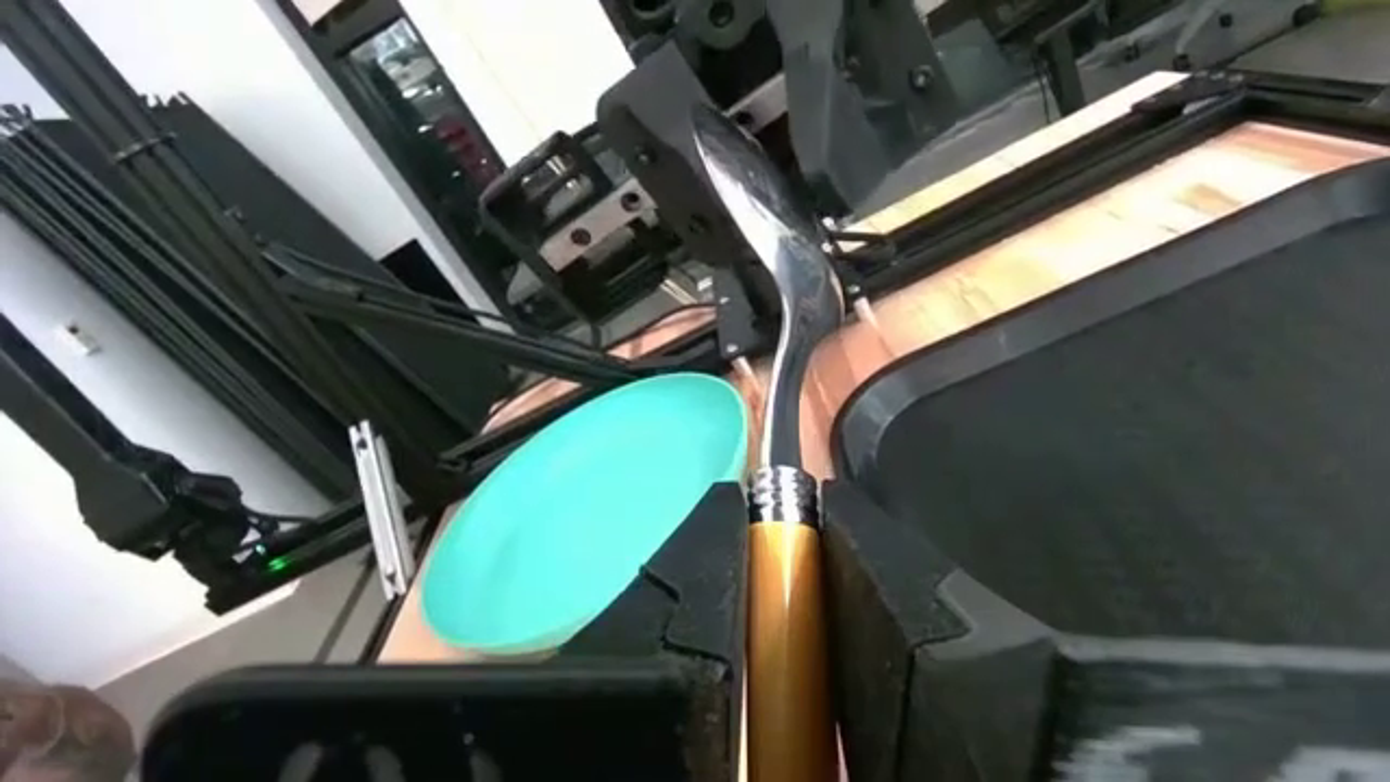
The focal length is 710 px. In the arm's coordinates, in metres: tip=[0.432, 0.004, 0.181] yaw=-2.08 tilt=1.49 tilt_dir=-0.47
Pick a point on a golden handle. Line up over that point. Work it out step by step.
Golden handle: pixel (782, 570)
Where the gripper would land: (777, 510)
Gap right in the picture ≈ 0.000 m
Gap up in the picture ≈ -0.019 m
Picture right, in the arm's axes = (cos(yaw), sin(yaw)) = (cos(-2.08), sin(-2.08)) = (-0.487, -0.873)
Picture up, in the arm's axes = (-sin(yaw), cos(yaw)) = (0.873, -0.487)
Move = gap right × picture right + gap up × picture up = 0.000 × (-0.487, -0.873) + (-0.019) × (0.873, -0.487) = (-0.017, 0.009) m
Target = tip + move = (0.432, 0.004) + (-0.017, 0.009) = (0.415, 0.013) m
Distance to move = √((-0.017)² + 0.009²) = 0.019 m
Lined up before moving (within 0.02 m)? 0.019 < 0.02, so yes
